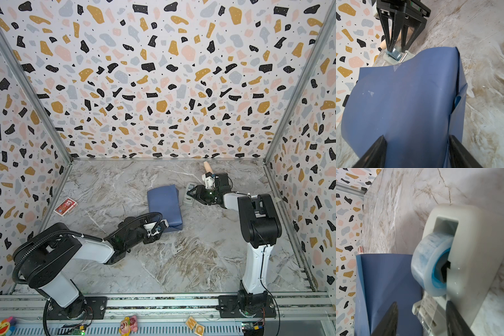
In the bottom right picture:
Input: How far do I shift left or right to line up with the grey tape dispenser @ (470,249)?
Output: It's 3.2 centimetres right.
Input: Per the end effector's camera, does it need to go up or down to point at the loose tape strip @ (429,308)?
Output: Looks like down.
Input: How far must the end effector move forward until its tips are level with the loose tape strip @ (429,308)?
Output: 0.9 centimetres in the pointing direction.
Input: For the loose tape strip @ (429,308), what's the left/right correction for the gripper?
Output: Best guess: 0.8 centimetres right.
